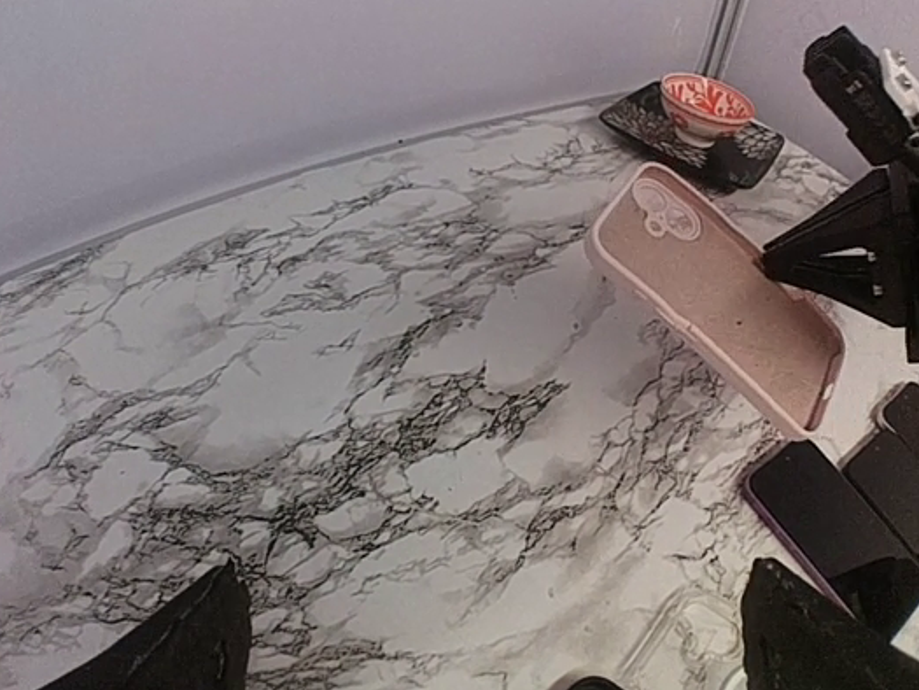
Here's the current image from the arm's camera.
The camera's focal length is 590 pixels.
L/R of the phone located at (814, 510) w.r.t. gripper = Right.
the pink case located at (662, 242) distance from fingertips = 217 mm.
the phone located at (814, 510) forward offset from fingertips along the gripper's axis = 174 mm.
